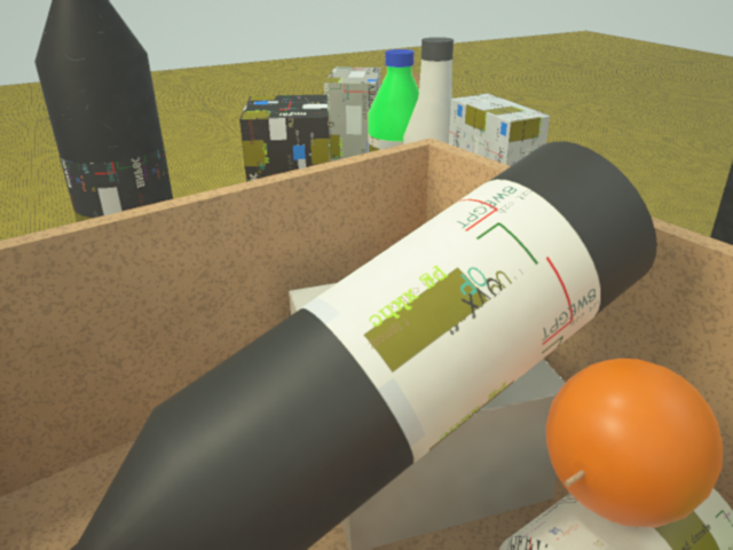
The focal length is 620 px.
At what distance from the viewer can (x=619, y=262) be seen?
0.943 ft

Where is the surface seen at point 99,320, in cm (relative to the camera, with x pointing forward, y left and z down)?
(39.3, 17.1, 2.9)

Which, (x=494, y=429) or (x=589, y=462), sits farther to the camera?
(x=494, y=429)

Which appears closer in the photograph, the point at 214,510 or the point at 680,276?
the point at 214,510

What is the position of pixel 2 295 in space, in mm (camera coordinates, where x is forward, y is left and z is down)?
(353, 208, 11)

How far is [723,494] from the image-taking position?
37.3cm

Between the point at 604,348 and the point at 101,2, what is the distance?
0.459 meters

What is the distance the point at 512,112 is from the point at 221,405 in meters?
0.372

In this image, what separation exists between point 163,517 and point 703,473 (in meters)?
0.212

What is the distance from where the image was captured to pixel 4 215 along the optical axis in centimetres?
230.4

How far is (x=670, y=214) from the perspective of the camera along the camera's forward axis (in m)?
2.246

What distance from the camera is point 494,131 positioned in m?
0.510

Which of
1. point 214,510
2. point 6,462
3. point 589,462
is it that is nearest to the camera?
point 214,510

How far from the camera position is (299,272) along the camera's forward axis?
0.474m

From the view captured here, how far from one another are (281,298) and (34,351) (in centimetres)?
17.0

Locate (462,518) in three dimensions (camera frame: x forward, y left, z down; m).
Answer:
(0.377, -0.058, 0.149)

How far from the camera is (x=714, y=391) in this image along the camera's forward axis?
1.174ft

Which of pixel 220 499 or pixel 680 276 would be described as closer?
pixel 220 499

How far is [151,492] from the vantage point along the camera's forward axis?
23.2cm

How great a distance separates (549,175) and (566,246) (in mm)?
38

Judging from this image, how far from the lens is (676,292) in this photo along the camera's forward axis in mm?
359

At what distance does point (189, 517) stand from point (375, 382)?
0.085m

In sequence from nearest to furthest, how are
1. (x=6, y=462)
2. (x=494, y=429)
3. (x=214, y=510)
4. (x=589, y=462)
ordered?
1. (x=214, y=510)
2. (x=589, y=462)
3. (x=494, y=429)
4. (x=6, y=462)
